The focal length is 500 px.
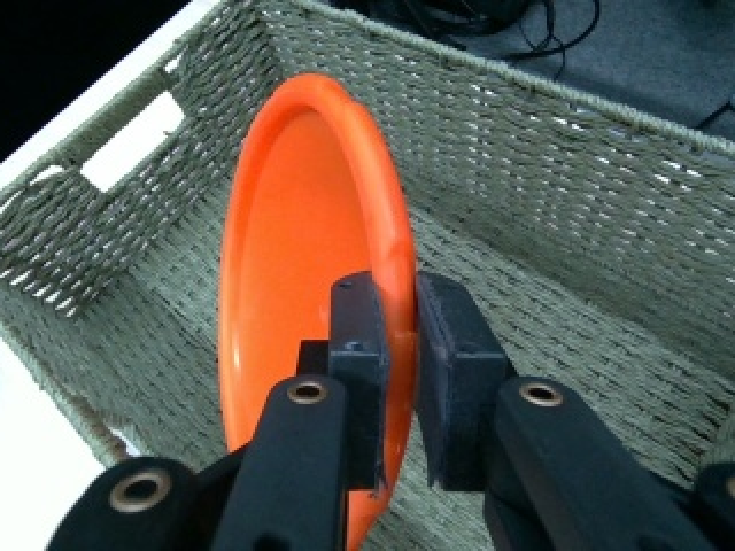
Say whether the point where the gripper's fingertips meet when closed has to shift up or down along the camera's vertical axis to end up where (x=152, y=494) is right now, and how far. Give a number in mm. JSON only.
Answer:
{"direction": "down", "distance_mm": 19}

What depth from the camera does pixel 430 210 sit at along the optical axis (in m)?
0.36

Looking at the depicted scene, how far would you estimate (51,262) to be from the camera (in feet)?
1.08

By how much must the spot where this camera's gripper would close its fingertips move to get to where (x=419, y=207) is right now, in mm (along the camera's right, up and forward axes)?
(34, 55, 251)

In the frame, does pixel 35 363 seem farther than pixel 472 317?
Yes

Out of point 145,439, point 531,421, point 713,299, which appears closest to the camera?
point 531,421

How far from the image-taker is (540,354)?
0.30 meters

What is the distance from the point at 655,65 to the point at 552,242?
1291 mm

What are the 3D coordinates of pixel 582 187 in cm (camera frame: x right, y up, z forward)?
(11.9, 4.9, 28.2)

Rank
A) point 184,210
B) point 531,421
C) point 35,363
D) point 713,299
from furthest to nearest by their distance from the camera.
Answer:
point 184,210 → point 713,299 → point 35,363 → point 531,421

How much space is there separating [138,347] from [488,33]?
1.40 meters

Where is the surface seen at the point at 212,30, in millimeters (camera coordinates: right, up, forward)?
(-106, 167, 334)

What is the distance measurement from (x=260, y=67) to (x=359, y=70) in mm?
94

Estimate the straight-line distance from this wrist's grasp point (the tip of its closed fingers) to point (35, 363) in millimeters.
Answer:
198

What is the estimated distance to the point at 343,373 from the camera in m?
0.08

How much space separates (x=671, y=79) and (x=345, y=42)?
1308mm

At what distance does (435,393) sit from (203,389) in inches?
11.07

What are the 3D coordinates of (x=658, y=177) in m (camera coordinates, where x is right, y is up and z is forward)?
(0.140, 0.047, 0.246)

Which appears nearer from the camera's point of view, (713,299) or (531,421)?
(531,421)

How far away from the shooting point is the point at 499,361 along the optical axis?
0.07 m

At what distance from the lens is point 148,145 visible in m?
0.46

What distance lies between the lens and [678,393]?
280 millimetres

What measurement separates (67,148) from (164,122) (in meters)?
0.18

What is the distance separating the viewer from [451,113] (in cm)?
30.4

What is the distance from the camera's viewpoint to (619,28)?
1.41 m

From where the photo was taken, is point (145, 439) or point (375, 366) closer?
point (375, 366)

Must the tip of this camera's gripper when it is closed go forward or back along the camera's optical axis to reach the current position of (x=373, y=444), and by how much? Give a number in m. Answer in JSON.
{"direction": "back", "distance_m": 0.035}
